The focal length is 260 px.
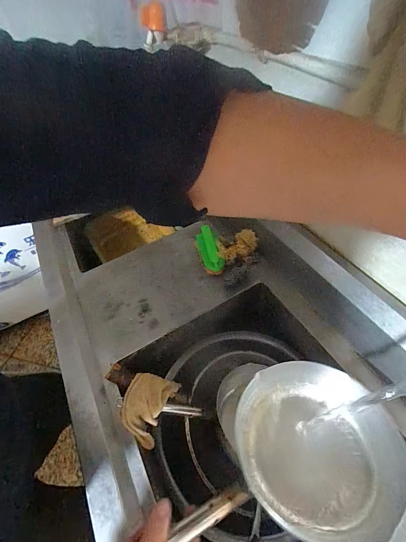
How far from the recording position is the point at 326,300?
55.6cm

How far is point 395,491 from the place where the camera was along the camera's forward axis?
14.69 inches

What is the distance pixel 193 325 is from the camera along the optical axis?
646 millimetres

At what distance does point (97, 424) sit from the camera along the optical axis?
497 millimetres

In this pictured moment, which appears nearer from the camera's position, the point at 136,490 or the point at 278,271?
the point at 136,490

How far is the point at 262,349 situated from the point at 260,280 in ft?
0.628

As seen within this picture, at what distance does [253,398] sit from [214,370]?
0.601 ft

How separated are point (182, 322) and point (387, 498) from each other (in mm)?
450

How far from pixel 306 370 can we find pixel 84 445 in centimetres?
42.6

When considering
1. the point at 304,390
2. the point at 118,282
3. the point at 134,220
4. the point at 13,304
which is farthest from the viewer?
the point at 13,304

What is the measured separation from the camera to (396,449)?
0.405 meters

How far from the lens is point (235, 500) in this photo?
350mm

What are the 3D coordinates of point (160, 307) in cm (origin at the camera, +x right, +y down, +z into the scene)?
(-10.8, 9.3, 66.1)

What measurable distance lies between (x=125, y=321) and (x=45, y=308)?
108.2 centimetres

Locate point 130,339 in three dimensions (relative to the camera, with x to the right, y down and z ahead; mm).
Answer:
(-170, 161, 612)

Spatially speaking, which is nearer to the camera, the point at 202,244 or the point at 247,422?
the point at 247,422

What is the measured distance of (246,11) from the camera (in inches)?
19.13

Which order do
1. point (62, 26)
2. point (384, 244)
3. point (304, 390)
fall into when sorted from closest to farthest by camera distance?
point (62, 26), point (384, 244), point (304, 390)

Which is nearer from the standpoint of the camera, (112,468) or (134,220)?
(112,468)

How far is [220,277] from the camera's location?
26.81 inches

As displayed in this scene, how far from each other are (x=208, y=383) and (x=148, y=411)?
186 mm

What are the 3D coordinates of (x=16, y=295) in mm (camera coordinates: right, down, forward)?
(-971, 128, 1364)

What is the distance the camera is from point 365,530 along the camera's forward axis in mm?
356
